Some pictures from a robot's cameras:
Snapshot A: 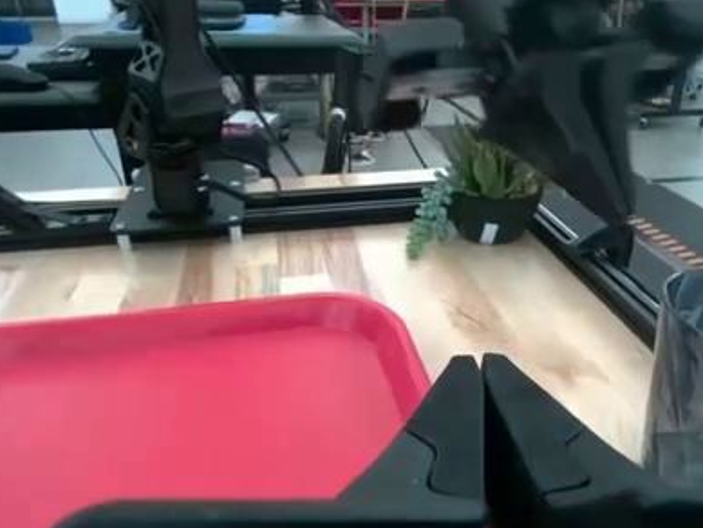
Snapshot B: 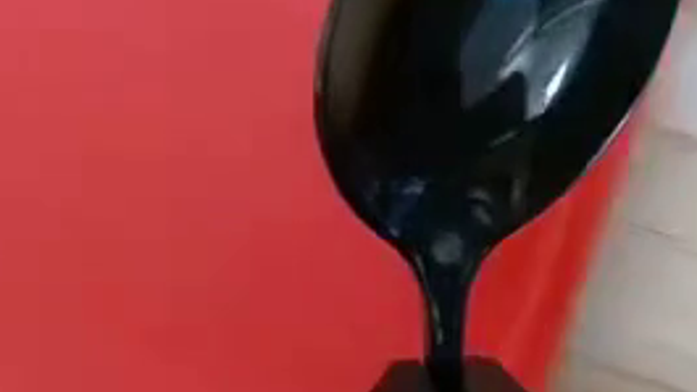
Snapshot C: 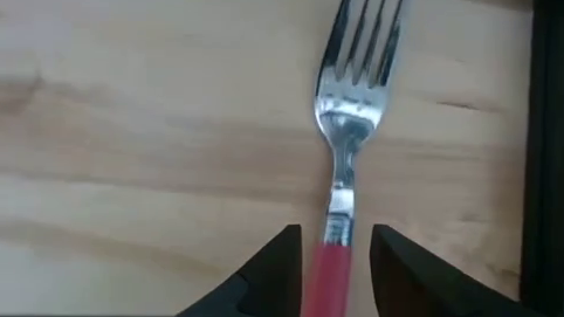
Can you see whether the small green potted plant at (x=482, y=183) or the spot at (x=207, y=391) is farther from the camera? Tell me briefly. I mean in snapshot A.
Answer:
The small green potted plant at (x=482, y=183), it's more distant.
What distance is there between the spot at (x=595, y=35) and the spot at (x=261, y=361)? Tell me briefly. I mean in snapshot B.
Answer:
About 12.0 cm.
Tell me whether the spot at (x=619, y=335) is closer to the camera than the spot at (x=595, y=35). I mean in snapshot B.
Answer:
nope
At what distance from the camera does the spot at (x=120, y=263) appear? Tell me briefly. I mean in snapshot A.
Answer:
Approximately 56.5 cm.
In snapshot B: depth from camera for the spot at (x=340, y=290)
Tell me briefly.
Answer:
Looks like 18.8 cm.
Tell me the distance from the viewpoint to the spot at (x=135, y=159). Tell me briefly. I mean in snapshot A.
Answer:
Estimated at 60.6 cm.
